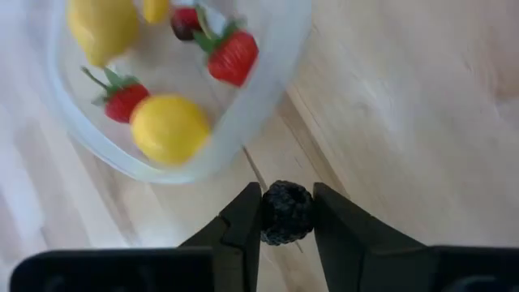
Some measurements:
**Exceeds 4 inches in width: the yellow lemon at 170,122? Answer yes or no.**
no

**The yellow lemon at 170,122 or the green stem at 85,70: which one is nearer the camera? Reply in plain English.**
The nearer one is the yellow lemon.

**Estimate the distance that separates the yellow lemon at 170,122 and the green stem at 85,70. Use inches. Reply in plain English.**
~4.3 inches

